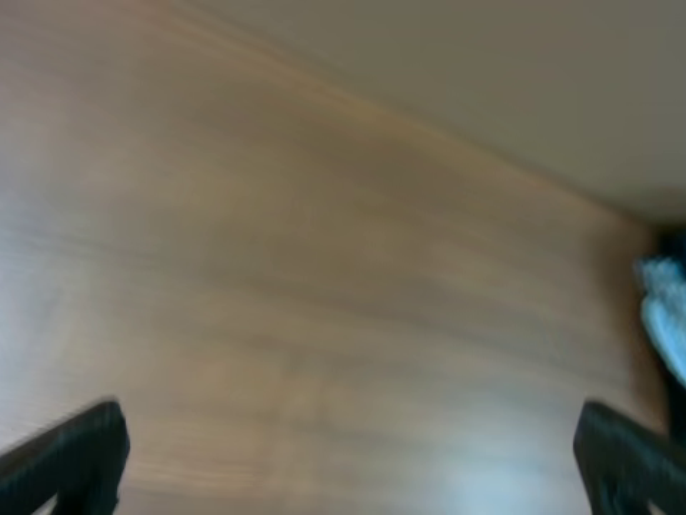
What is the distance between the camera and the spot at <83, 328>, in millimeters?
306 mm
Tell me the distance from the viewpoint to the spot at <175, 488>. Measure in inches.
11.7 in
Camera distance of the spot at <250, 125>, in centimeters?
40.8 cm
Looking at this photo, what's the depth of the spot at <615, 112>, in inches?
17.6 in
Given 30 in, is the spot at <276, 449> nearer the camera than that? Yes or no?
yes
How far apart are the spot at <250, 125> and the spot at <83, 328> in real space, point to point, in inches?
8.3 in
